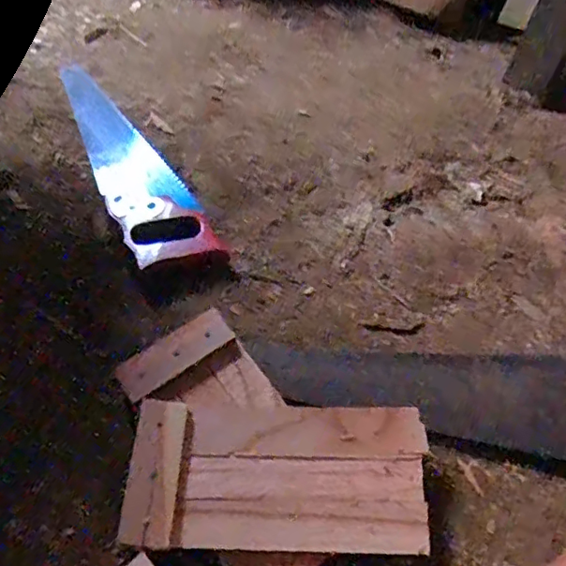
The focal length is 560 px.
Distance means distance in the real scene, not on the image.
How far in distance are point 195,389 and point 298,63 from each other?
51.2 cm

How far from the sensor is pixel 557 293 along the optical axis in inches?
20.32

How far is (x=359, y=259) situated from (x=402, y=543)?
0.880 feet

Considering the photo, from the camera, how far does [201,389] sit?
1.443 ft

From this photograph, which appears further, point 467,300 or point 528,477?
point 467,300

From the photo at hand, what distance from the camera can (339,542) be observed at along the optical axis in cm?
37.8

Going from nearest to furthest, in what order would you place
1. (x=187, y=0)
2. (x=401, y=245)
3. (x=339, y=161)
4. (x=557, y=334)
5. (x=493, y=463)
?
(x=493, y=463) → (x=557, y=334) → (x=401, y=245) → (x=339, y=161) → (x=187, y=0)

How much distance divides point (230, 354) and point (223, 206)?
7.72 inches

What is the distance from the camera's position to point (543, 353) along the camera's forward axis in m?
0.475

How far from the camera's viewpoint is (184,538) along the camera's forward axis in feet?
1.239

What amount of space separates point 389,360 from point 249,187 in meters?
0.251

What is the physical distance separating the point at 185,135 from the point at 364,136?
0.216 metres

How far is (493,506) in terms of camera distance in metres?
0.406

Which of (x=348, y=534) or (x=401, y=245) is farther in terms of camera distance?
(x=401, y=245)

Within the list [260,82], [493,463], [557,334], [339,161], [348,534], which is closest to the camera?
[348,534]

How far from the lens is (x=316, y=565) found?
373 millimetres

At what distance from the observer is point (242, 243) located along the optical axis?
55.7 cm

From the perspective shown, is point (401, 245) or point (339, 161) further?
point (339, 161)

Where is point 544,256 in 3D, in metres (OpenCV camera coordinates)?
(0.253, -0.026, 0.540)

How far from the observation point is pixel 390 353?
1.582 feet

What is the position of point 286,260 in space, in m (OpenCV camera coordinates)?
(0.003, -0.022, 0.547)

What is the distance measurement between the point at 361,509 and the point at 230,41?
0.685 m

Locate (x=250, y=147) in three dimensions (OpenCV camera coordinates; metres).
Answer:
(-0.038, -0.158, 0.652)
